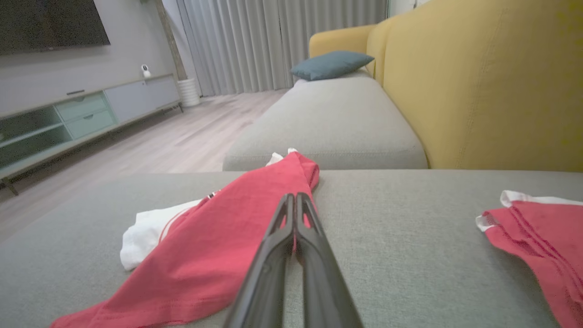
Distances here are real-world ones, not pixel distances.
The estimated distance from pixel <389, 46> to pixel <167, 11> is 350 centimeters.
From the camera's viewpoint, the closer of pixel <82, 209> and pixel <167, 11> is pixel <82, 209>.
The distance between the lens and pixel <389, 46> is 117 centimeters.
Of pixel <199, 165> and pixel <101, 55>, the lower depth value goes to pixel <199, 165>.
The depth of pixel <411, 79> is 73 centimeters.
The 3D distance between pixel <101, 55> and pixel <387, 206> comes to 319 centimeters.
